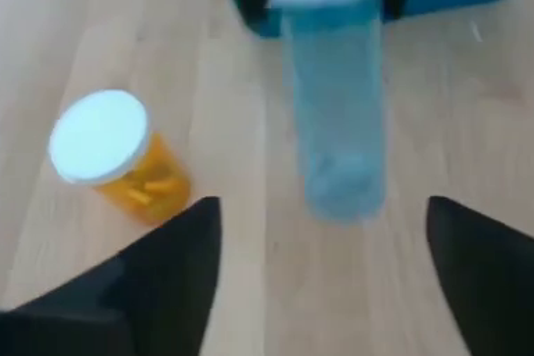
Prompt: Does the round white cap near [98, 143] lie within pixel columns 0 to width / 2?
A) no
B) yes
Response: B) yes

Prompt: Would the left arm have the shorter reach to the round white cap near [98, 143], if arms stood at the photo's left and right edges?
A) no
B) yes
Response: B) yes

